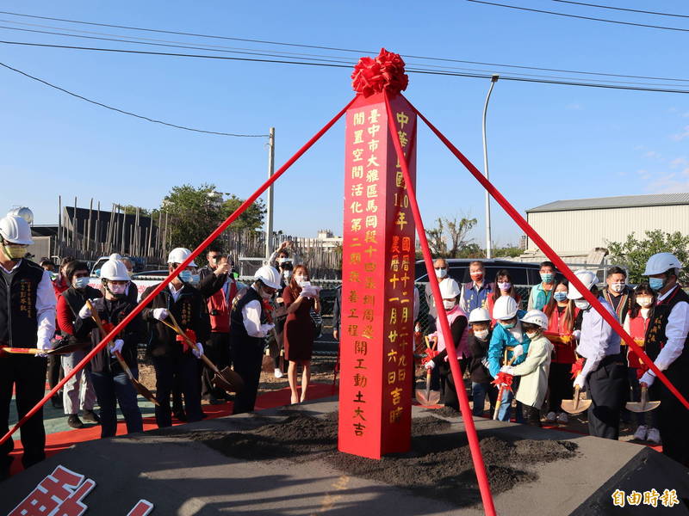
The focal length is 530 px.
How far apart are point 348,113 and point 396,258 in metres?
0.99

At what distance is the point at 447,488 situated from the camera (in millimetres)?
2678

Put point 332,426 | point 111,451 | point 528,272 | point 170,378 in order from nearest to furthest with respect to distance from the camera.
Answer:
point 111,451 → point 332,426 → point 170,378 → point 528,272

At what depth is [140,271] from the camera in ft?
43.1

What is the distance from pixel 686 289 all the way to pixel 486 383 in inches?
239

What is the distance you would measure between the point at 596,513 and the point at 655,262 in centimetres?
245

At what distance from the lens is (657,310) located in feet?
13.7

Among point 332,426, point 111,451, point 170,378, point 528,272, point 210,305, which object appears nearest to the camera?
point 111,451

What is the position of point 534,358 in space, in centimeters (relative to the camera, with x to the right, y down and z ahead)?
(173, 92, 486)

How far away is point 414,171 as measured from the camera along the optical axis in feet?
11.0

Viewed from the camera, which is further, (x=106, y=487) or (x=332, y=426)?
(x=332, y=426)

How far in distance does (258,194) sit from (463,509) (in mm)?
2154

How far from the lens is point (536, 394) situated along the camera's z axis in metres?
4.90

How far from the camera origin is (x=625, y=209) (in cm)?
3491

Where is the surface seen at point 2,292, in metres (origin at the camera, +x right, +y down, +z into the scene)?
(-2.43, 0.25, 3.78)

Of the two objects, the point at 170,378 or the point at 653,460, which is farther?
the point at 170,378

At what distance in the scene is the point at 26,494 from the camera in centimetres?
303

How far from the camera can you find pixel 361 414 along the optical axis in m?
3.17

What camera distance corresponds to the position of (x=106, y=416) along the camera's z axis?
166 inches

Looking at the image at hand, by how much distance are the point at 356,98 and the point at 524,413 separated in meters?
4.54

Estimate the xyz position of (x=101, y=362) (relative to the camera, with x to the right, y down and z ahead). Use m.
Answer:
(-1.88, 0.81, 4.10)

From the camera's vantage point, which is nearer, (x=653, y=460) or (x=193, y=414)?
(x=653, y=460)

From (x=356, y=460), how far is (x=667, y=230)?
35.7m
